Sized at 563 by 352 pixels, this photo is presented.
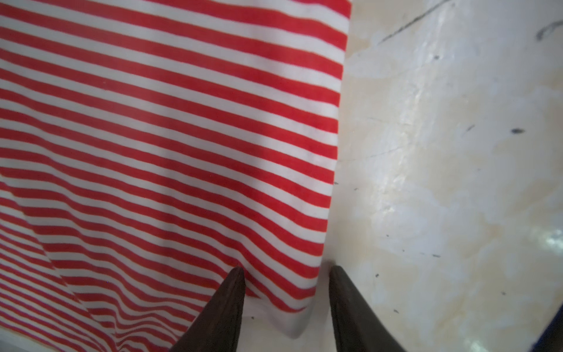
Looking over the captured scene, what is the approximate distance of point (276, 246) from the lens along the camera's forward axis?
94 mm

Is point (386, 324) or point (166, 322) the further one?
point (166, 322)

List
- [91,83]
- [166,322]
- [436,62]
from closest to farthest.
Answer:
1. [436,62]
2. [91,83]
3. [166,322]

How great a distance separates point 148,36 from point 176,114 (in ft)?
0.103

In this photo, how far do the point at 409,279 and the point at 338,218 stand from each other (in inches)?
1.73

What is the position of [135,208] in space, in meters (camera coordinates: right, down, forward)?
(-0.081, 0.020, 0.107)

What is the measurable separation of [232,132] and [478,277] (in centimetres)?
12.6

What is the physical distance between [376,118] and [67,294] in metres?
0.222

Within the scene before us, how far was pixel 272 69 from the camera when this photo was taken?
7.8 centimetres

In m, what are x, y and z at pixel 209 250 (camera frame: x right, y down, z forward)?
(-0.040, 0.041, 0.107)

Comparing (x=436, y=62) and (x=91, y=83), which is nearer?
(x=436, y=62)

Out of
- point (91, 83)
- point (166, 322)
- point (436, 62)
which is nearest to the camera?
point (436, 62)

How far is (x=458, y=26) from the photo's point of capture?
69mm

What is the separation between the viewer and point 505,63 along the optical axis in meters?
0.069

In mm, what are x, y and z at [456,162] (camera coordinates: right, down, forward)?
(69, -3, 79)

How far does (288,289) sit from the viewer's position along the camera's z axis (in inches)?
3.79

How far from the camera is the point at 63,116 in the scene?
0.101 meters

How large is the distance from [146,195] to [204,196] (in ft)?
0.109

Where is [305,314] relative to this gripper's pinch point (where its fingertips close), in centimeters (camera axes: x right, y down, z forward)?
(1.2, 2.0, 0.9)

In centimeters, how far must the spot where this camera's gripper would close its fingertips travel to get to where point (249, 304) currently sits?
3.2

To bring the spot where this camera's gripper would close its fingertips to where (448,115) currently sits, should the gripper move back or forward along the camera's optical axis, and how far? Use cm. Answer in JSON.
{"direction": "back", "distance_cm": 1.9}

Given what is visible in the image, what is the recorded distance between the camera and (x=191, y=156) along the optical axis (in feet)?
0.309

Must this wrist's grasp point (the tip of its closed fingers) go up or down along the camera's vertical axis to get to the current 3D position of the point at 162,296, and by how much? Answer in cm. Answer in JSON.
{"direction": "down", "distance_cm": 2.0}

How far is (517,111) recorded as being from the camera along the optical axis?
71 mm

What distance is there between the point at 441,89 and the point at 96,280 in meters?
0.211

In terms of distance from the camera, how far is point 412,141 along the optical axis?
0.261ft
